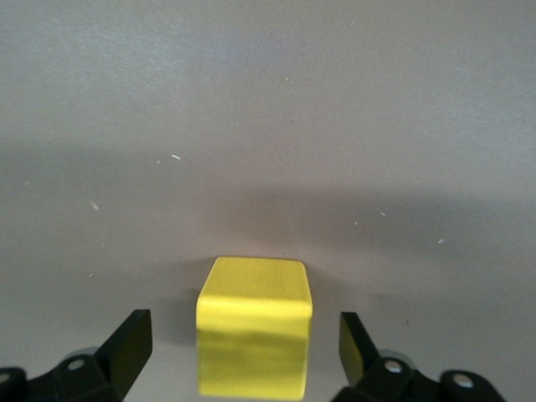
Input: please estimate depth for the yellow block
No need to be exact.
Output: 138mm.
Input: How far is the yellow block laterally from where the fingertips are? No need to be exact.
Output: Right 4mm.
Input: Am I supposed to move up or down in my camera frame to point at the yellow block?
Output: Up.
